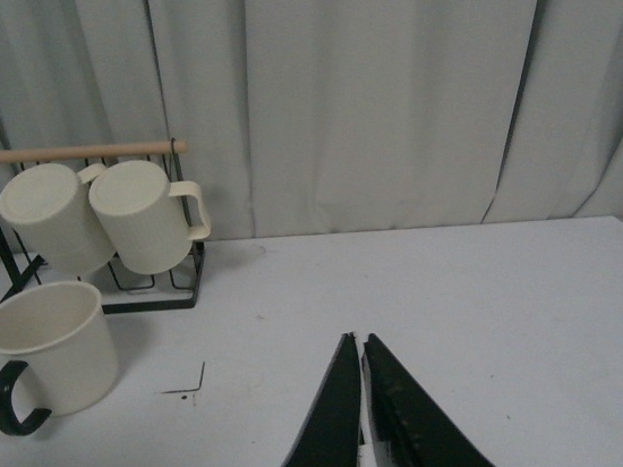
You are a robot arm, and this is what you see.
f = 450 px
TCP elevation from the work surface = 265 mm.
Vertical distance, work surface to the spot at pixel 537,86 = 216 mm.
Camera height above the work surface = 336 mm.
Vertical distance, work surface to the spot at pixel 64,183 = 167 mm.
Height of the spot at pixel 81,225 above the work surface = 126 mm.
